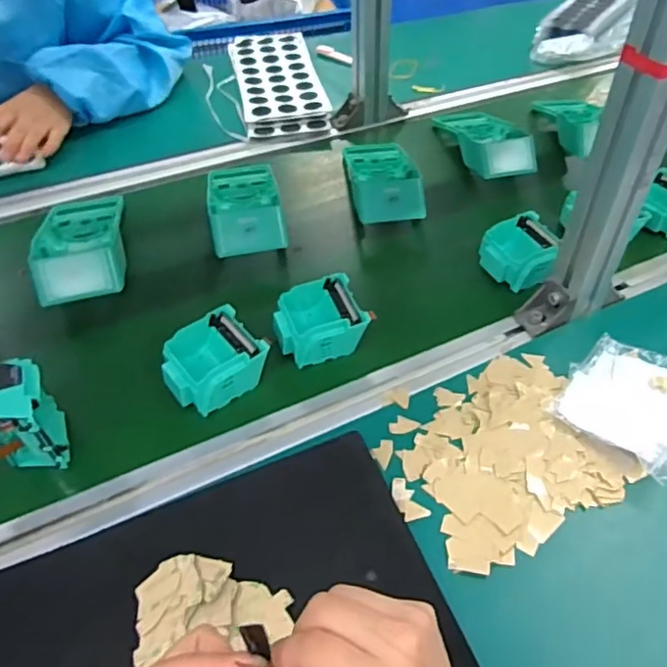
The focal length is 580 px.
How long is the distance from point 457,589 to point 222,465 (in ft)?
0.68

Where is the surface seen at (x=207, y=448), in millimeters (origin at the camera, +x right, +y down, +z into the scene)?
(-102, 93, 503)

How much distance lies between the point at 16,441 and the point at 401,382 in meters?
0.31

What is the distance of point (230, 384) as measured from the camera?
0.51 meters

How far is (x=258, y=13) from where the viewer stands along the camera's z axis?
1723 millimetres

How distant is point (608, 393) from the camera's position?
1.641 ft

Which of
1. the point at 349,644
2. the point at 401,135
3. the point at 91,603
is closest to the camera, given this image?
the point at 349,644

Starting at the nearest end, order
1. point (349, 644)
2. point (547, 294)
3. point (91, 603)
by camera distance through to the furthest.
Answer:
point (349, 644) < point (91, 603) < point (547, 294)

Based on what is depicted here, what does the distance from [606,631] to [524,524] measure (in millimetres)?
84

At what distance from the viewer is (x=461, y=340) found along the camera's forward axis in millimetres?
564

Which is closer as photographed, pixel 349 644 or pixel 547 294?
pixel 349 644

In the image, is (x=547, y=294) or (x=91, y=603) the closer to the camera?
(x=91, y=603)

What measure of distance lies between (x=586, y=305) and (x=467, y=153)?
0.29m

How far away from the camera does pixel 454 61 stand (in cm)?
97.4

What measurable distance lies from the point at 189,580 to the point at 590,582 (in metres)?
0.28

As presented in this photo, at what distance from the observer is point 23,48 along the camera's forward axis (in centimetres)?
82.6

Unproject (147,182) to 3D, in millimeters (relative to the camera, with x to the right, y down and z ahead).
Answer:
(-239, -200, 768)

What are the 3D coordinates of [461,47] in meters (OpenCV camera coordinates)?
(0.235, -0.519, 0.995)

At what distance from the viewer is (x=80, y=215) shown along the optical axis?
0.69 metres

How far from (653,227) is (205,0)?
64.66 inches

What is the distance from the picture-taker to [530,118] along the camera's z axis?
87.0cm

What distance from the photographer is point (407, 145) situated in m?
0.81

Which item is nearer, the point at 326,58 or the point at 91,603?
the point at 91,603
